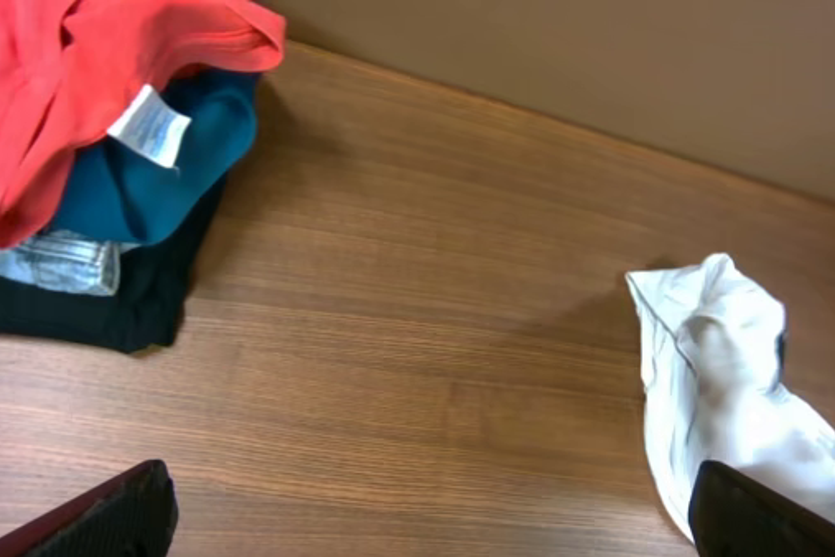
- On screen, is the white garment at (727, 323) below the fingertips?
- No.
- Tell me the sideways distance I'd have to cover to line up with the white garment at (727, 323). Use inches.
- Close to 8.9 inches right.
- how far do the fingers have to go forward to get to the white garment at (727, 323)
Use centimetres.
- 29.2 centimetres from the fingertips.
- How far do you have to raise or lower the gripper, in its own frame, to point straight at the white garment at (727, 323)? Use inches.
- Move the gripper 5.0 inches down.
